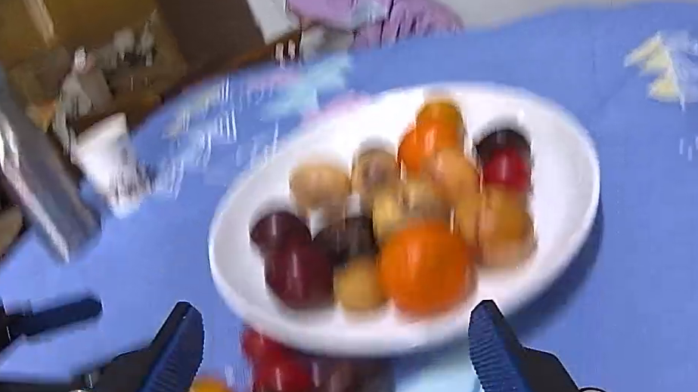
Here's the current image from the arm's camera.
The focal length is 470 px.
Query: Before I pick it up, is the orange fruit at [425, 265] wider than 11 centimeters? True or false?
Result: false
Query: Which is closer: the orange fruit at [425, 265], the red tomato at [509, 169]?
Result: the orange fruit
